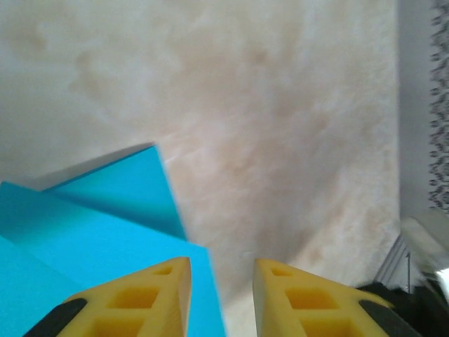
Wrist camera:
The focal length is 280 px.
gripper has to go left to reach the blue paper located at (94, 247)?
Answer:
Yes.
How far is it, along the gripper's heading, from the fingertips to the blue paper located at (94, 247)?
Answer:
About 3.0 cm.
